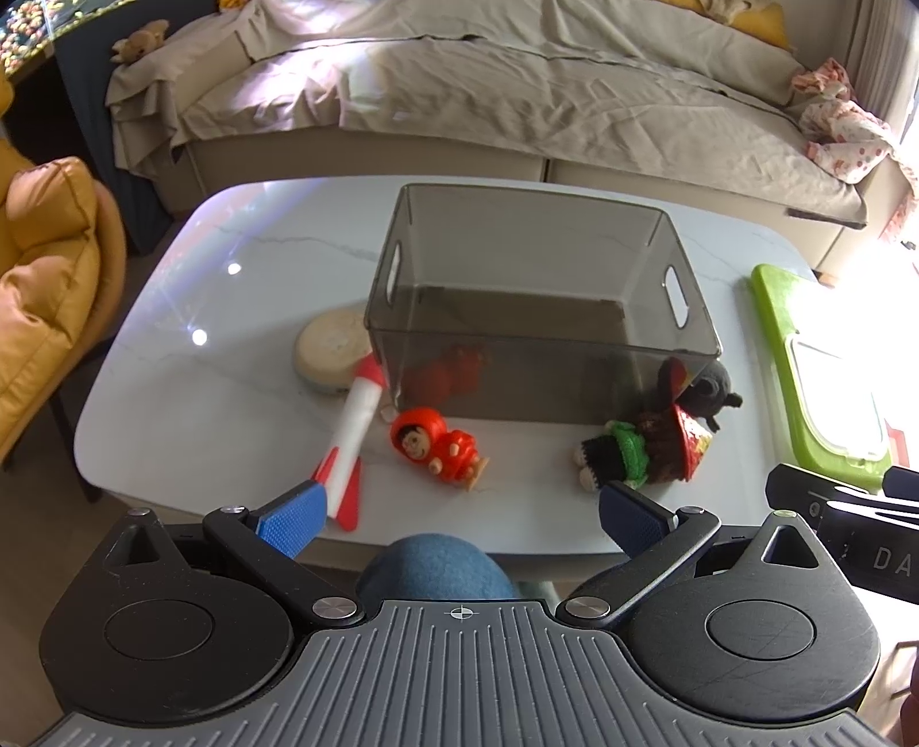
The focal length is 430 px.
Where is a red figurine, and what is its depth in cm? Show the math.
Pixel: (419, 434)
Endpoints: (397, 417), (480, 476)
Span in pixels = √((480 − 397)² + (476 − 417)²) = 102 px
True span ≈ 9.0 cm
Depth = focal length × true span / span in pixels = 430 × 9.0 / 102 = 37.9 cm
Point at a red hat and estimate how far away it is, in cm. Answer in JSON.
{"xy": [697, 436], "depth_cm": 35.8}
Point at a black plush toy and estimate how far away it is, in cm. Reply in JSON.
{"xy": [710, 392], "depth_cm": 37.6}
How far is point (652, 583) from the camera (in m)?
0.068
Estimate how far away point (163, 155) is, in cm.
98.3
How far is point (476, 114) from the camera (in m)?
0.908
